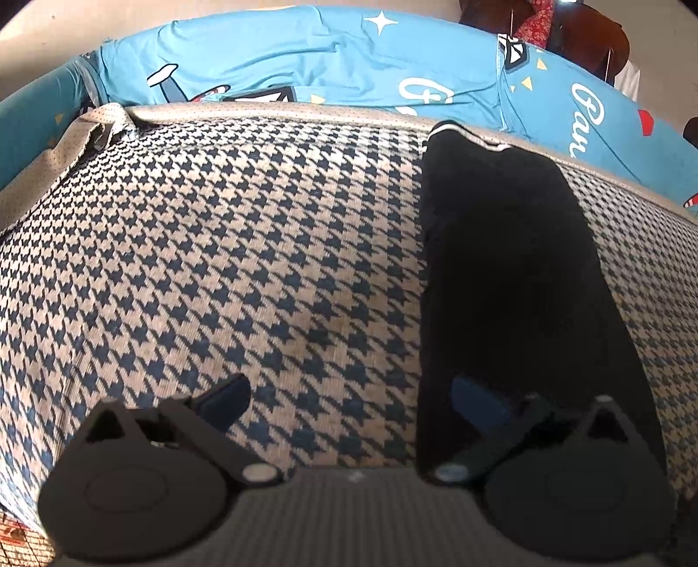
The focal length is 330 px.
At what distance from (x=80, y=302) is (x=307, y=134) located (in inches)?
12.51

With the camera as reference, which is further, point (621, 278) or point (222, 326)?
point (621, 278)

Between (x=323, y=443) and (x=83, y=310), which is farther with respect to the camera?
(x=83, y=310)

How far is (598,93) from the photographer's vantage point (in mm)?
356

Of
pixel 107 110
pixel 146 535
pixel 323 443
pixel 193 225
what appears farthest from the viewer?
pixel 107 110

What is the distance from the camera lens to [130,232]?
0.241m

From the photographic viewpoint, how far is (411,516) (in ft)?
0.153

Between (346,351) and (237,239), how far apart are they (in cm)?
13.3

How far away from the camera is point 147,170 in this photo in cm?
29.1

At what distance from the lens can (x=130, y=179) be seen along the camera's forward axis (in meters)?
0.284

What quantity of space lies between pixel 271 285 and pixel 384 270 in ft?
0.277

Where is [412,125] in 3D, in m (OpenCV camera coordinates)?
(0.079, -0.243, 0.400)

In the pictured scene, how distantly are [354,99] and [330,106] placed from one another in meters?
0.036

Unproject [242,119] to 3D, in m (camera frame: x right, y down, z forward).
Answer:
(-0.160, -0.258, 0.391)

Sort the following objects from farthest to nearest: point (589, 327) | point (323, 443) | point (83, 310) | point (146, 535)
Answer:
1. point (589, 327)
2. point (83, 310)
3. point (323, 443)
4. point (146, 535)

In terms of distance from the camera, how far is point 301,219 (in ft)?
0.893

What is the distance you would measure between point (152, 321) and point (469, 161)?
327mm

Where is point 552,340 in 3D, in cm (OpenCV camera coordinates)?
(14.5, 2.9, 20.8)

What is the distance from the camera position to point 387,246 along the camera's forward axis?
0.262 meters

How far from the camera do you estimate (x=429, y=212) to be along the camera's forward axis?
276mm

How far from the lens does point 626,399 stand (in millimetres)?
183

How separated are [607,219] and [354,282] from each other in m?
0.374
